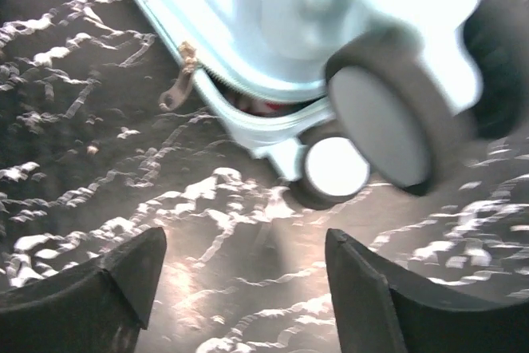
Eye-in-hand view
(1) In image terms, is the caster wheel located at 333,167 left of the end effector?
Solution: nope
(2) What's the approach-axis offset to the caster wheel located at 333,167 from the fingertips? A rough figure will do.
Solution: 10 centimetres
(3) Do we move right or left to line up with the black wheel located at 503,32?
Solution: right
(4) Along the approach direction, how far must the gripper still advance to reach the black wheel located at 503,32? A rough figure will do.
Solution: 1 centimetre
